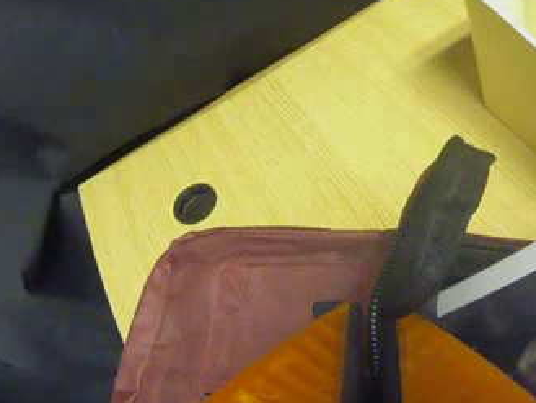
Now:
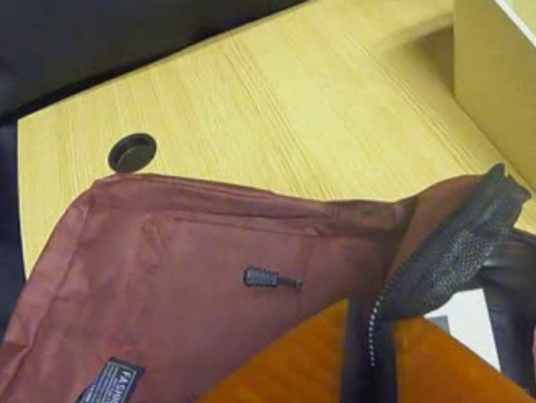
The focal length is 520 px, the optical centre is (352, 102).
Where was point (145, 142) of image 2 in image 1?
[204, 192]
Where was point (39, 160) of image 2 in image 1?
[109, 222]
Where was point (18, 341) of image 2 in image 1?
[127, 389]
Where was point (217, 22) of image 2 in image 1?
[249, 65]
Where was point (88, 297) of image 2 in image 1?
[182, 343]
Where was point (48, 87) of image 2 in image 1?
[101, 152]
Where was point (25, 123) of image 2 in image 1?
[85, 188]
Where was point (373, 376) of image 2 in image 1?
on the gripper
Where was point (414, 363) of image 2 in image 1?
on the gripper
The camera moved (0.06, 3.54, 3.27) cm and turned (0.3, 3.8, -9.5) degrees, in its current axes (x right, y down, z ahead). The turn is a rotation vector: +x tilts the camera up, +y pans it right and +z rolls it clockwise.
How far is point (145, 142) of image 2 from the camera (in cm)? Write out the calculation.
Match in image 1: (204, 192)
Lens distortion: too large to triangulate
Depth by eye ≈ 53.4 cm
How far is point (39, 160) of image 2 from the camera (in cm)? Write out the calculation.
Match in image 1: (109, 222)
Lens distortion: too large to triangulate
Depth by eye ≈ 52.9 cm
